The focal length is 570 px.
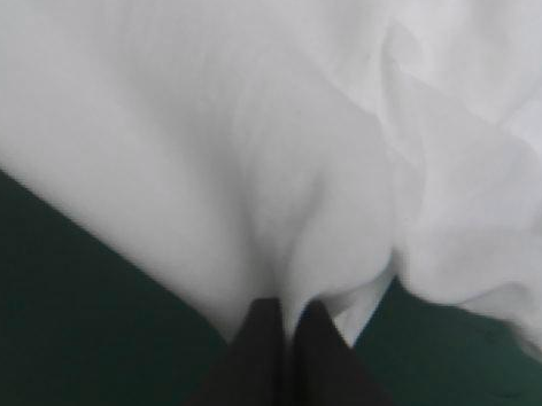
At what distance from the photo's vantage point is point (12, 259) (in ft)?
0.691

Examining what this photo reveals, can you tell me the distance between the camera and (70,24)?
0.171m

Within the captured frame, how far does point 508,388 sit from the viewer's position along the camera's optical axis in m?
0.185

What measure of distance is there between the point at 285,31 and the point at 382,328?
10.1cm

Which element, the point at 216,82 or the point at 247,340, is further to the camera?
the point at 216,82

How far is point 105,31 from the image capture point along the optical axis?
171 millimetres

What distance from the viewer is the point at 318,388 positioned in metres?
0.084

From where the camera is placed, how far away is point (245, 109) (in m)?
0.166

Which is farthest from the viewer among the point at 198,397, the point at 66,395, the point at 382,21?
the point at 66,395

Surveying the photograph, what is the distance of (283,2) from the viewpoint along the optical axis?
0.170 metres

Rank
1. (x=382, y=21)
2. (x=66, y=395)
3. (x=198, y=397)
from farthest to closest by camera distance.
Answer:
(x=66, y=395)
(x=382, y=21)
(x=198, y=397)

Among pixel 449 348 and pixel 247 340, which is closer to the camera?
pixel 247 340

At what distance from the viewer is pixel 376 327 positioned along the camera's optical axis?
0.625 ft

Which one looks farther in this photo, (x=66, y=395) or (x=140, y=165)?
(x=66, y=395)

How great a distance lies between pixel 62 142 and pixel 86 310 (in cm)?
7.0

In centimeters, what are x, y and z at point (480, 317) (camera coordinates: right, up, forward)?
(6.7, -3.7, 18.2)

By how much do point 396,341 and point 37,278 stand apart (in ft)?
0.426

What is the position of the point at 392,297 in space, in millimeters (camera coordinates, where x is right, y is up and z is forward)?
(40, -31, 187)

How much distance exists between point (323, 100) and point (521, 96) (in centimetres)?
5.9

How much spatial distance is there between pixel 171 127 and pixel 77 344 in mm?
96

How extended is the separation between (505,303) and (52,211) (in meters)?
0.154

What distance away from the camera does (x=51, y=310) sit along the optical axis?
0.212 m

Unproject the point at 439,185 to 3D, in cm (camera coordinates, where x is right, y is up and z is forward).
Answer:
(5.0, 0.5, 16.9)
